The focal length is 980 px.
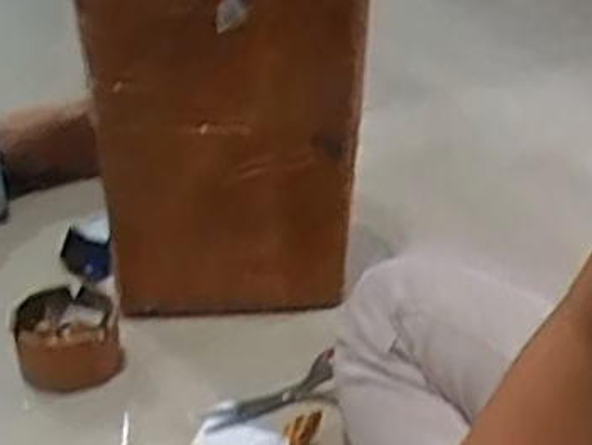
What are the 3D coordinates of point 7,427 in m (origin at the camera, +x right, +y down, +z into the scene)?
(-0.209, 0.148, 0.697)

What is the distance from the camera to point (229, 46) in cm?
71.8

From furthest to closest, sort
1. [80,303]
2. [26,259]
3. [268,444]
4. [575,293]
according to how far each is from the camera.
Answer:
[26,259]
[80,303]
[268,444]
[575,293]

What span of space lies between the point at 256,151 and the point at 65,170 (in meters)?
0.320

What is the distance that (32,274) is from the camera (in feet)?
2.834

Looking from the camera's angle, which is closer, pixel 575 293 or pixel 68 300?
pixel 575 293

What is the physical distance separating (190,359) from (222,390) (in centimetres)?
3.6

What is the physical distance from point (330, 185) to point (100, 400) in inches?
9.86

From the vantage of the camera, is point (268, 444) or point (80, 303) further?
point (80, 303)

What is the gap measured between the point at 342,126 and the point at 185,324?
0.666ft

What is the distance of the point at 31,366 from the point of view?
2.335 ft

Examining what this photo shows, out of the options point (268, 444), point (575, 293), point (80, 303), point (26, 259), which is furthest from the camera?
point (26, 259)

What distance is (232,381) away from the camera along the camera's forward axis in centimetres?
79.1

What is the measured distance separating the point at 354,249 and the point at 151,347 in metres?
0.190

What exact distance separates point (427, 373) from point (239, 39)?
28.7 cm

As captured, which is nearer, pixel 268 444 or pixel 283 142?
pixel 268 444

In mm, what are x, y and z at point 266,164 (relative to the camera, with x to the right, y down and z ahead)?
(-23, -45, 768)

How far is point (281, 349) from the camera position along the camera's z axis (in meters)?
0.812

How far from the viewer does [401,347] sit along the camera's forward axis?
59.3cm

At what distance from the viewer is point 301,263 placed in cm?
81.7

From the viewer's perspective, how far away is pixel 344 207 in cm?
81.4

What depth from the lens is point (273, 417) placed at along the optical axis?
2.314 ft

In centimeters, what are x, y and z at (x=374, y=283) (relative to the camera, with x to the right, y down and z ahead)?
(5.3, 4.1, 65.4)
